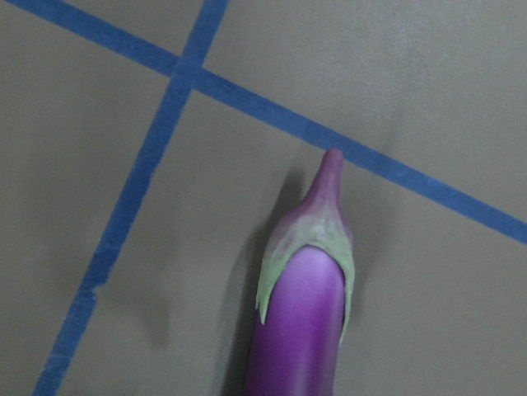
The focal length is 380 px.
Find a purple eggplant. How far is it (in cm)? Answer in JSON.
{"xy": [308, 270], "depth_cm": 14.4}
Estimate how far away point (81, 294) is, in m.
0.171
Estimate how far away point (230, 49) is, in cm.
17.0
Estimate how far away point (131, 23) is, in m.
0.164
